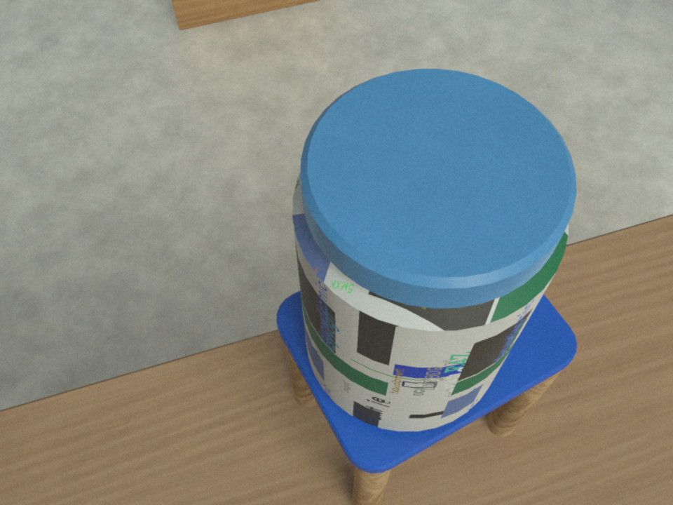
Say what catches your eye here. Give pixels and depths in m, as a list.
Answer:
- jar (425, 240): 0.165 m

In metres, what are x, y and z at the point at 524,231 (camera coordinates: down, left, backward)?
(-0.005, -0.047, -0.166)

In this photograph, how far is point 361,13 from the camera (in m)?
1.460

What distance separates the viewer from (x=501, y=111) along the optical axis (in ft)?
0.614

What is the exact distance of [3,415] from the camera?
0.382 metres

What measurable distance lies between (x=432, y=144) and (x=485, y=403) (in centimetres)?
13.1

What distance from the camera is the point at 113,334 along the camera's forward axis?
1.069 m

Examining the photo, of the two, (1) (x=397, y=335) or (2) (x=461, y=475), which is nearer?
(1) (x=397, y=335)

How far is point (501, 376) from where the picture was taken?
0.274 m

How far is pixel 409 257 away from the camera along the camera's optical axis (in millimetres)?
163

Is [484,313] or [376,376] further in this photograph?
[376,376]

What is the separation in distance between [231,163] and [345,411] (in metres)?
1.034

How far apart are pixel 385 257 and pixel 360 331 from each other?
3.4 cm

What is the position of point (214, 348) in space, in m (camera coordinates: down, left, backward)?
(0.059, 0.075, -0.404)

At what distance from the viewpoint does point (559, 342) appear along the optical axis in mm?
282

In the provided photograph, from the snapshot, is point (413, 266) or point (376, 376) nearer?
point (413, 266)

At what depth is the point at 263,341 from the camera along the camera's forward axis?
0.405 m

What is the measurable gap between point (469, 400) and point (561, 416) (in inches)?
6.51
